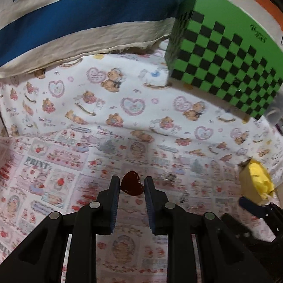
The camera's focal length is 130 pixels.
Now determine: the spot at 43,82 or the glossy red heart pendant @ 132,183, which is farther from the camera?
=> Seen from the camera, of the spot at 43,82 and the glossy red heart pendant @ 132,183 the further one is the spot at 43,82.
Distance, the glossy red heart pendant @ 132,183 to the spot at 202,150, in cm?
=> Going straight from the glossy red heart pendant @ 132,183 to the spot at 202,150 covers 19.8cm.
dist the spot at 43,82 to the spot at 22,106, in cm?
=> The actual distance between the spot at 43,82 and the spot at 22,106 is close to 10.8cm.
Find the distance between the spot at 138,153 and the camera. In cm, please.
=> The distance between the lens and the spot at 138,153 is 23.1cm.
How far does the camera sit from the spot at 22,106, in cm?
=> The estimated depth of the spot at 22,106 from the camera is 20.2cm.
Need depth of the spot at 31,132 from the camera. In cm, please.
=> Judging by eye, the spot at 31,132 is 25.0cm from the camera.
